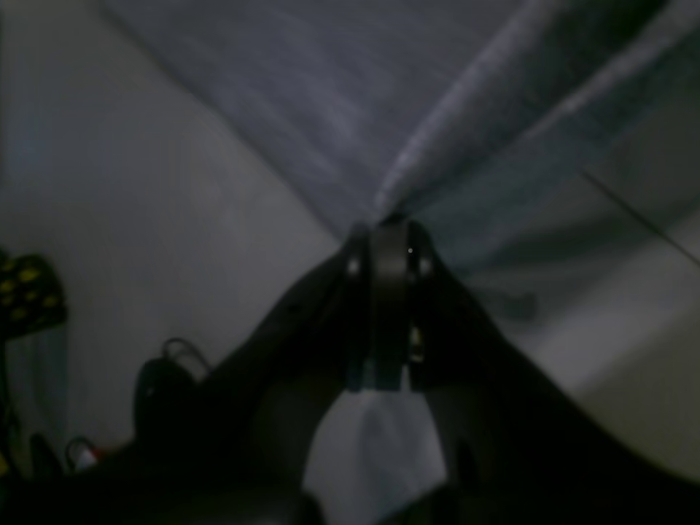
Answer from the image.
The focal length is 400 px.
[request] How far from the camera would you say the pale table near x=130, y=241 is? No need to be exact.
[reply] 33 cm.
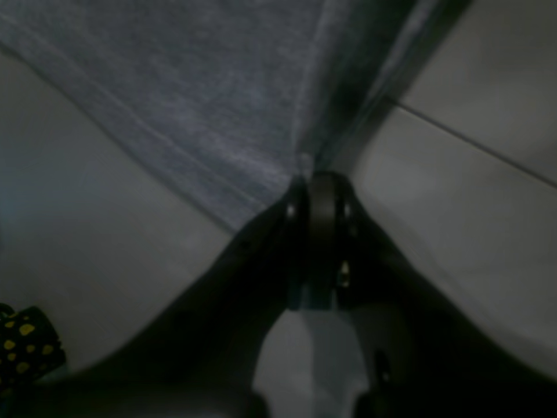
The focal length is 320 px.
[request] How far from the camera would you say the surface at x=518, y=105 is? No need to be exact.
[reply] 6 cm.
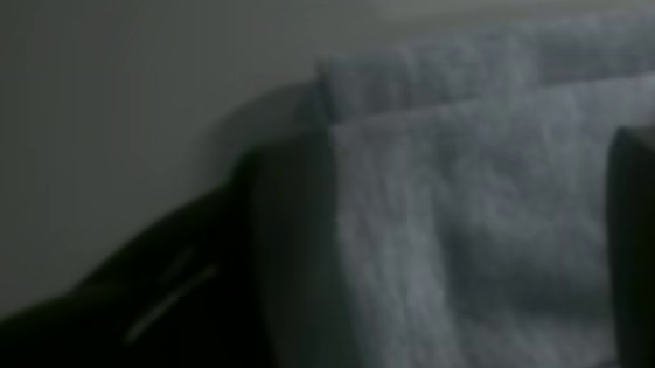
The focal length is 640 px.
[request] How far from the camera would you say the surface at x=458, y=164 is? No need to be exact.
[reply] 15 cm.
